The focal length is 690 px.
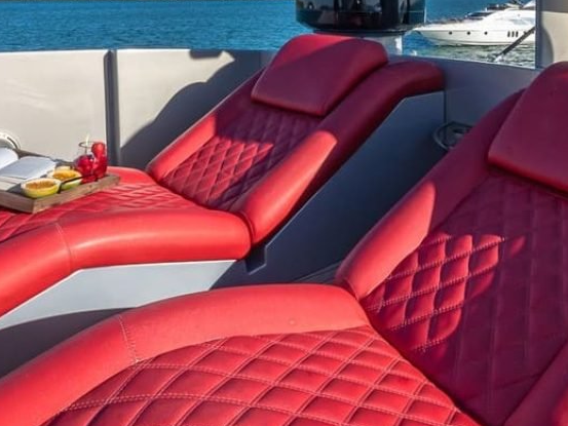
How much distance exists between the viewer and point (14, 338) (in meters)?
2.07

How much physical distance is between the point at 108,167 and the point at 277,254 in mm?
909

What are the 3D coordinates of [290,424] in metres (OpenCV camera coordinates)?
(0.02, 0.36, 1.28)

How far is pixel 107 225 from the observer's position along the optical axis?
2.15m

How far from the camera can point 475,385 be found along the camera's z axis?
142 cm

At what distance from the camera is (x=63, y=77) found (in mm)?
3814

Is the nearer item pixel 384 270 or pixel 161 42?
pixel 384 270

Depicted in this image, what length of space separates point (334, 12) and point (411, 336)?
8.08ft

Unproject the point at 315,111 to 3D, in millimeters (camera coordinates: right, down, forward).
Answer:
(134, -408, 2730)

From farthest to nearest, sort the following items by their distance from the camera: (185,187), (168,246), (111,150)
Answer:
1. (111,150)
2. (185,187)
3. (168,246)

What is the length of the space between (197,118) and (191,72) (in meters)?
0.27

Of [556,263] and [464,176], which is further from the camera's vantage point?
[464,176]

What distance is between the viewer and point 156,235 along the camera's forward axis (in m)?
2.21

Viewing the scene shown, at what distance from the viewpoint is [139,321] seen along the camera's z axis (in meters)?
1.55

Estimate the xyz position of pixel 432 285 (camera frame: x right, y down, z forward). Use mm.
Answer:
(366, 174, 1673)

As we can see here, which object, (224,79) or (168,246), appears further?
(224,79)

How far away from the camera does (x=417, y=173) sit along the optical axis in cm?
281

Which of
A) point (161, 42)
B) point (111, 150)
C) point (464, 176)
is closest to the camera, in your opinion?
point (464, 176)

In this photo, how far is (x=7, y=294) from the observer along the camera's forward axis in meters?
2.00

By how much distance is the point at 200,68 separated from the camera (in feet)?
13.1

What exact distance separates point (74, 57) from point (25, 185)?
1487 mm

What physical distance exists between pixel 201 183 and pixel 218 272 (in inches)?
22.6

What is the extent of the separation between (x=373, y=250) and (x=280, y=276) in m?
0.74
